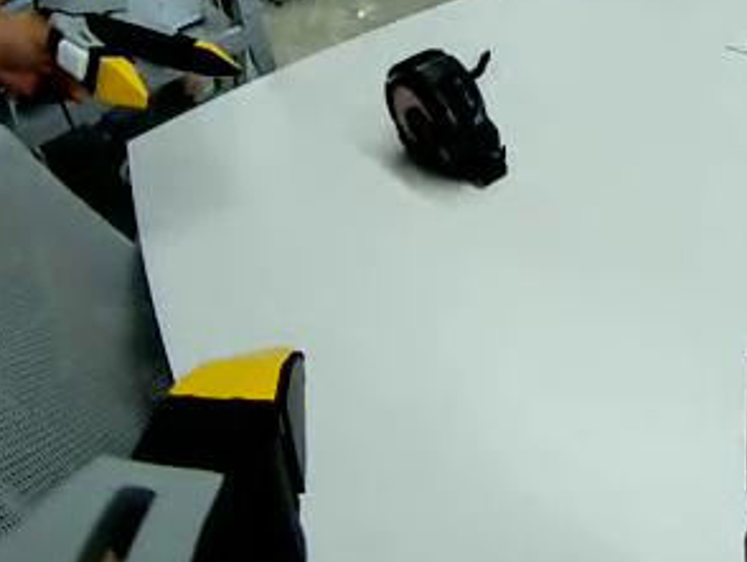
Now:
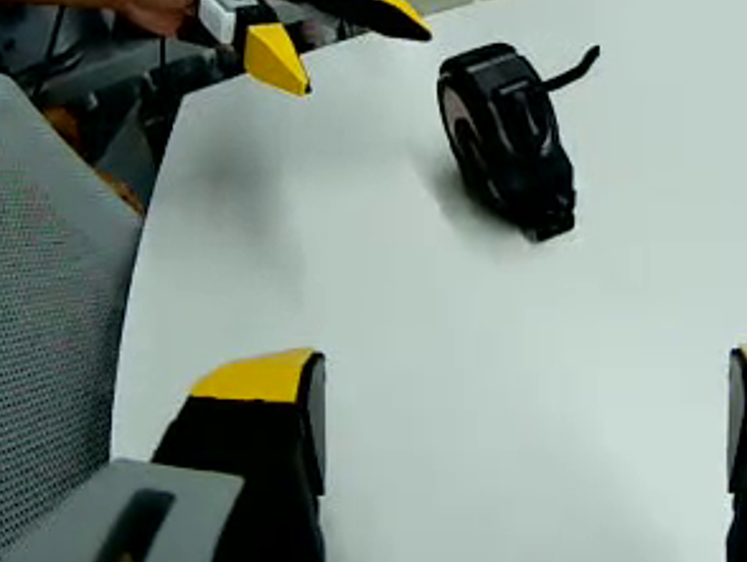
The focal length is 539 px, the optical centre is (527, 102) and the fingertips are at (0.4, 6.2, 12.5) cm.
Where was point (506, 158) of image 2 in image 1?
[453, 130]
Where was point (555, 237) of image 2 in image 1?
[495, 182]
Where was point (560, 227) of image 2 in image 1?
[498, 174]
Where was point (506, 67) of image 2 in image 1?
[442, 64]
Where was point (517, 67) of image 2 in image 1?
[449, 63]
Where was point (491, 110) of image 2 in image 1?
[438, 96]
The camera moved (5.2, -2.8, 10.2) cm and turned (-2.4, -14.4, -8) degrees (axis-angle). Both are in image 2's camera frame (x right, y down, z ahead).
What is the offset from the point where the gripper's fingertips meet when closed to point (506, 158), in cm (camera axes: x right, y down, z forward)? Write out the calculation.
In image 1: (453, 130)
Lens distortion: small
Without the rotation = (453, 130) rotated by (2.4, 14.4, 8) degrees = (587, 106)
Shift in x = 587 - 506 = 81 px
Pixels from centre = 587 - 527 = 60 px
Depth = (focal length × move right - pixels from centre × move ahead) / shift = (539 × 5.2 - 60 × 10.2) / 81 = (2802.8 - 612) / 81 = 2190.8 / 81 = 27.0 cm
Right of the camera = (x - centre x) × depth / focal length = (506 - 527) × 27.0 / 539 = -1.1 cm
Down from the camera = (y - centre y) × depth / focal length = (158 - 102) × 27.0 / 539 = 2.8 cm
Offset = (right, down, depth) - fingertips = (-1.1, 2.8, 27.0) - (0.4, 6.2, 12.5) = (-1.5, -3.4, 14.5) cm
Between the fingers? no
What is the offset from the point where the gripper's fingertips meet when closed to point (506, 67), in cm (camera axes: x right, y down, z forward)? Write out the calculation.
In image 1: (442, 64)
Lens distortion: small
Without the rotation = (442, 64) rotated by (2.4, 14.4, 8) degrees = (586, 40)
Shift in x = 586 - 506 = 80 px
Pixels from centre = 586 - 527 = 59 px
Depth = (focal length × move right - pixels from centre × move ahead) / shift = (539 × 5.2 - 59 × 10.2) / 80 = (2802.8 - 601.8) / 80 = 2201 / 80 = 27.5 cm
Right of the camera = (x - centre x) × depth / focal length = (506 - 527) × 27.5 / 539 = -1.1 cm
Down from the camera = (y - centre y) × depth / focal length = (67 - 102) × 27.5 / 539 = -1.8 cm
Offset = (right, down, depth) - fingertips = (-1.1, -1.8, 27.5) - (0.4, 6.2, 12.5) = (-1.5, -8.0, 15.0) cm
Between the fingers? no
